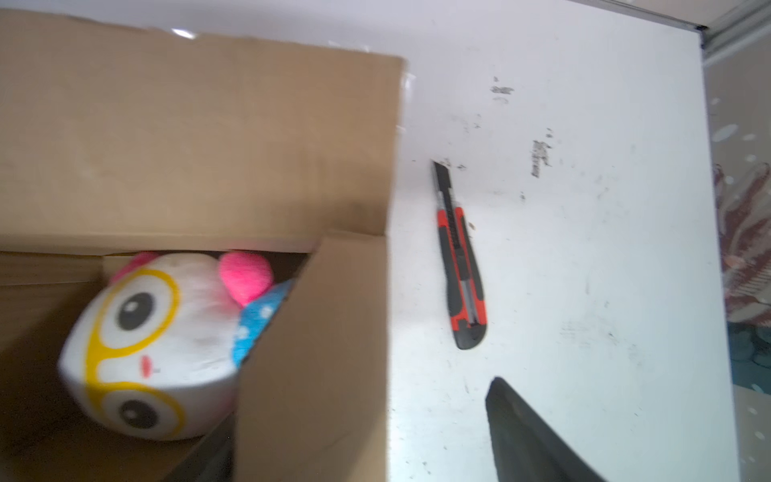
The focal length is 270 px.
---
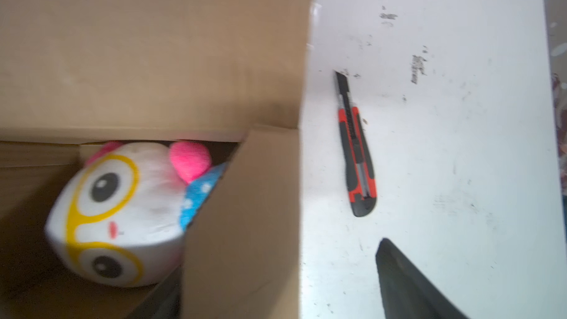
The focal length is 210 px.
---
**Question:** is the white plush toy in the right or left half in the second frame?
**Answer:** left

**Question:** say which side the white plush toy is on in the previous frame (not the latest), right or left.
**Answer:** left

